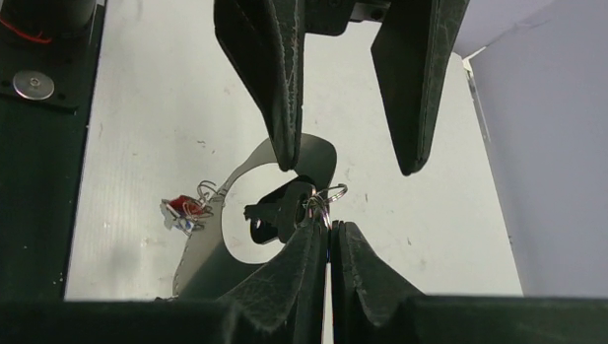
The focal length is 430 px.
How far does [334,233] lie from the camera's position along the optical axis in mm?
131

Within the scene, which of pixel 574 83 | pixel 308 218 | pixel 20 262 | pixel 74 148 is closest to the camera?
pixel 308 218

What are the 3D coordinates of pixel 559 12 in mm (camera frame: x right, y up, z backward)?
(503, 314, -802)

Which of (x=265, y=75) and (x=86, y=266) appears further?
(x=86, y=266)

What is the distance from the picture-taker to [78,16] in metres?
0.405

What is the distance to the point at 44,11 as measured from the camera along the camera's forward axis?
39.3cm

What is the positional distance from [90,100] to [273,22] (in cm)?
34.4

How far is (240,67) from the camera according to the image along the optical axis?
0.173 meters

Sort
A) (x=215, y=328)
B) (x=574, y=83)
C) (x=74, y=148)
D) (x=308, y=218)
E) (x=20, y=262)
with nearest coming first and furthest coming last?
(x=215, y=328), (x=308, y=218), (x=20, y=262), (x=74, y=148), (x=574, y=83)

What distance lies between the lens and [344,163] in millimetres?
589

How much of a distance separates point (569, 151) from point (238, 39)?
0.764 meters

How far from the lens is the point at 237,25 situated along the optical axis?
170 mm

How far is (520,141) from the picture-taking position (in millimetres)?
827

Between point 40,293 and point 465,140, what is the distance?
715mm

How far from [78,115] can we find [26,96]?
1.66 inches

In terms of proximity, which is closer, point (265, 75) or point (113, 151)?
point (265, 75)

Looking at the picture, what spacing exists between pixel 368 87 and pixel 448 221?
0.254 m

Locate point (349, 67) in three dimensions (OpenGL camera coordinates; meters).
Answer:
(0.074, 0.167, -0.683)

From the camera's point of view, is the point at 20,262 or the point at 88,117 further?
the point at 88,117

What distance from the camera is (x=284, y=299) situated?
7.9 centimetres

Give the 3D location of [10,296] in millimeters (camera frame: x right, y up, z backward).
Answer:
(-214, -91, -327)

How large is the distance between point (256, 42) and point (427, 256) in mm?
522

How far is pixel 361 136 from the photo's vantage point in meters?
0.632
